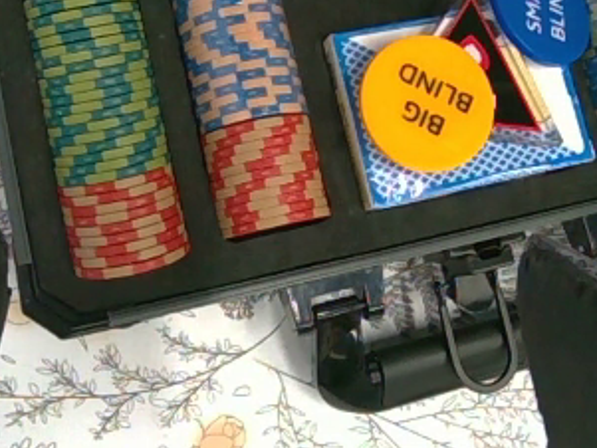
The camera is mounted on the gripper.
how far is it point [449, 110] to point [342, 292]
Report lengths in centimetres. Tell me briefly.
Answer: Going straight from point [449, 110] to point [342, 292] covers 7.6 cm.
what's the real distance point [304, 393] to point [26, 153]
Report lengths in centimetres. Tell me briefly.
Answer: The estimated distance from point [26, 153] to point [304, 393] is 14.7 cm.
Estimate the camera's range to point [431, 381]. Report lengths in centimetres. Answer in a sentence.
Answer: As far as I can tell, point [431, 381] is 34.3 cm from the camera.
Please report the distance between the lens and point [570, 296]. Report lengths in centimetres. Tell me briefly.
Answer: The depth of point [570, 296] is 12.4 cm.
